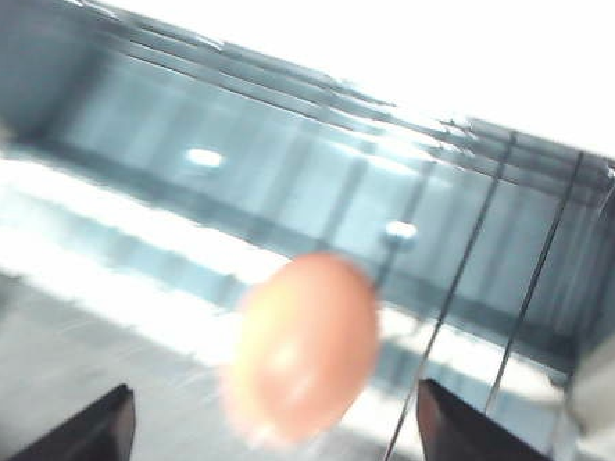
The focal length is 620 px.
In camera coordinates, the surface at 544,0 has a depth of 0.090 m.
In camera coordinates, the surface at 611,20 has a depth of 0.088 m.
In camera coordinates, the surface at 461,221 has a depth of 0.285 m.
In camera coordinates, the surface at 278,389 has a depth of 0.196 m.
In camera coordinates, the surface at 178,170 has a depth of 0.306 m.
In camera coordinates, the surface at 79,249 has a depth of 0.315 m.
